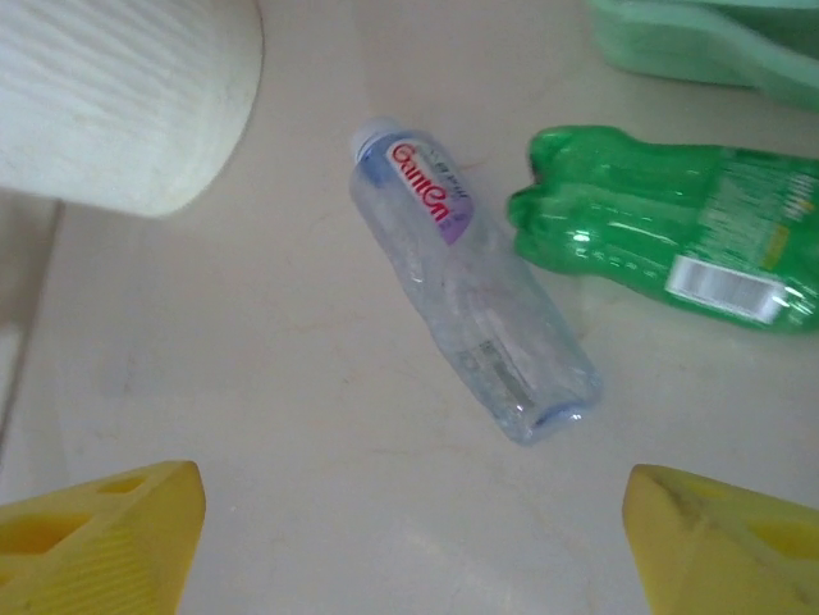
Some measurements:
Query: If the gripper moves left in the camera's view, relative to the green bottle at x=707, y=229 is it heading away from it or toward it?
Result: away from it
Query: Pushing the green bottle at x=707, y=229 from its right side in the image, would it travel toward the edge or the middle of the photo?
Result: the middle
